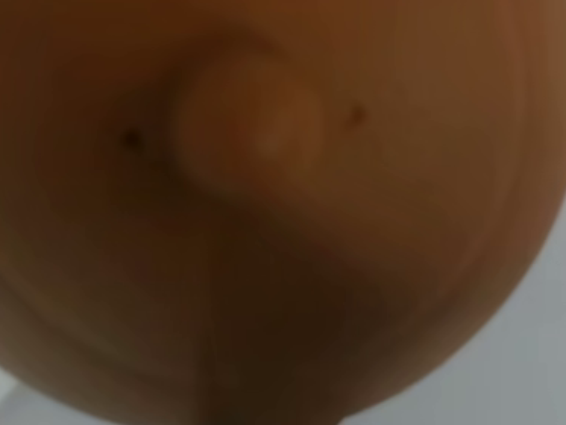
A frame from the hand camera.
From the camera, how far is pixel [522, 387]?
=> Maybe 42.7 centimetres.
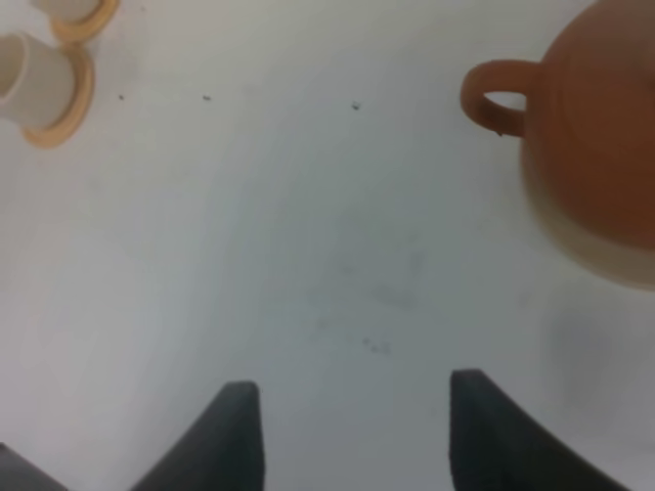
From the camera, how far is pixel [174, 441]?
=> Maybe 30.9 centimetres.
